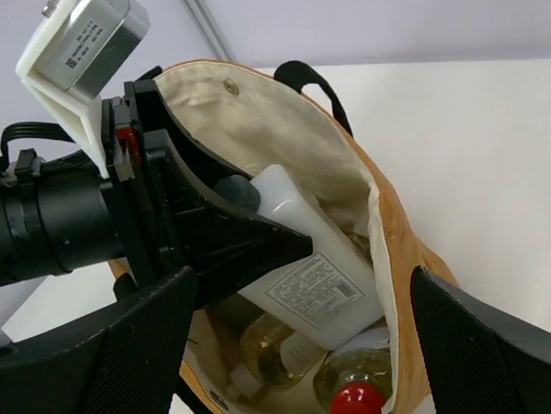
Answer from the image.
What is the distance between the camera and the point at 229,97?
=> The camera sees the point at 229,97 at a depth of 14.3 in.
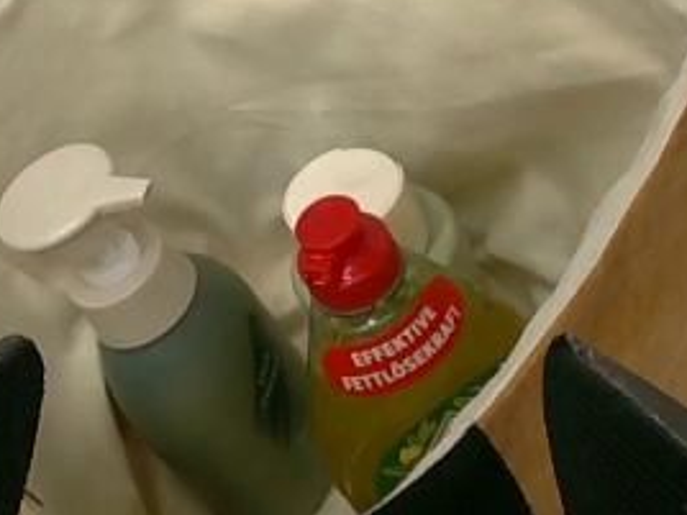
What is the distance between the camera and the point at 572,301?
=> The camera sees the point at 572,301 at a depth of 7.9 in.
